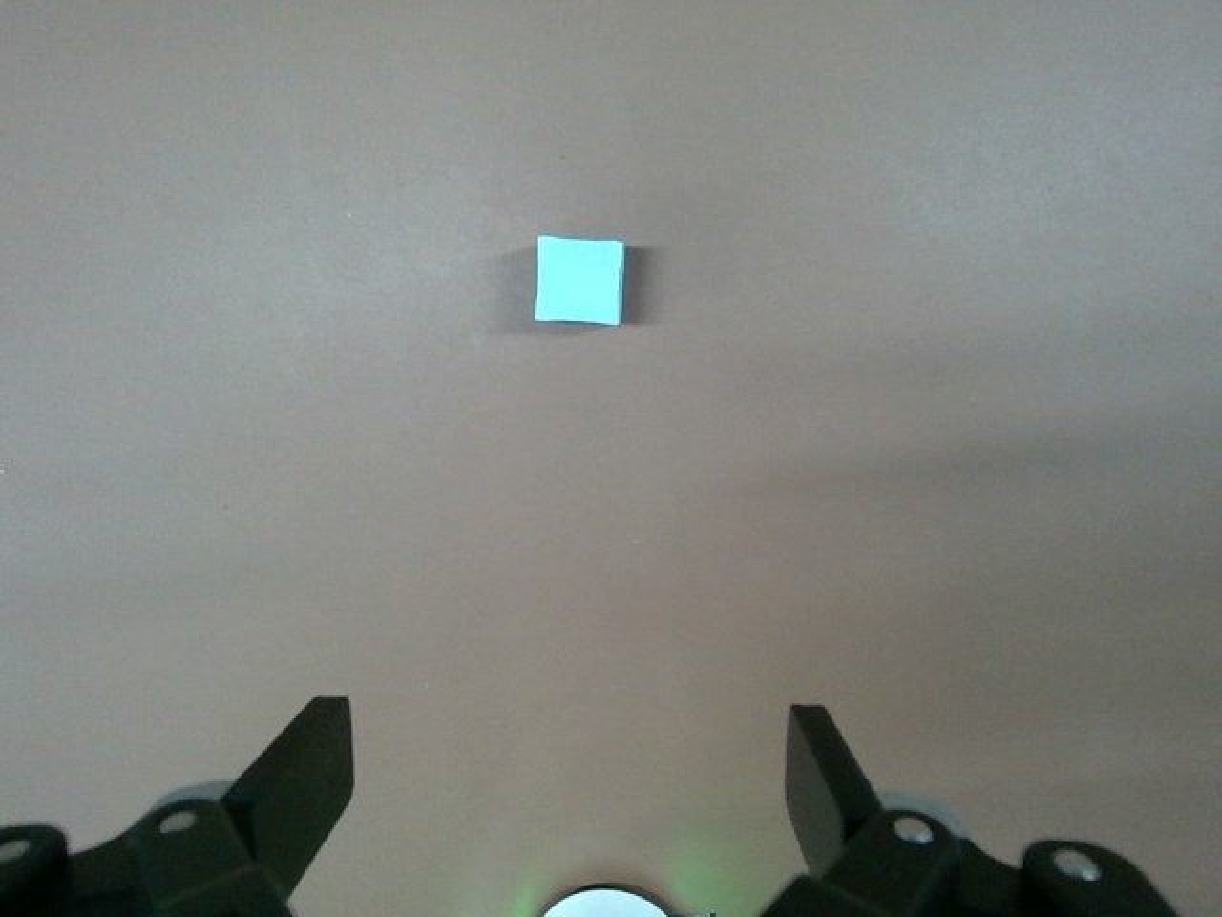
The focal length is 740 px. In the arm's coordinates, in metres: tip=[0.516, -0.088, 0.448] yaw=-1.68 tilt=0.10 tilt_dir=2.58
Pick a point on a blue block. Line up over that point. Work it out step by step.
Blue block: pixel (579, 268)
Going straight down, the gripper lands at: (628, 442)
Error right in the picture ≈ -0.031 m
Error up in the picture ≈ 0.135 m
Picture right, in the arm's axes = (cos(yaw), sin(yaw)) = (cos(-1.68), sin(-1.68)) = (-0.109, -0.994)
Picture up, in the arm's axes = (-sin(yaw), cos(yaw)) = (0.994, -0.109)
Move = error right * picture right + error up * picture up = -0.031 * (-0.109, -0.994) + 0.135 * (0.994, -0.109) = (0.138, 0.016) m
Goal = tip + move = (0.516, -0.088) + (0.138, 0.016) = (0.654, -0.072) m
Length of the move = sqrt(0.138^2 + 0.016^2) = 0.139 m
Lined up already (within 0.02 m)? 0.139 >= 0.02, so no
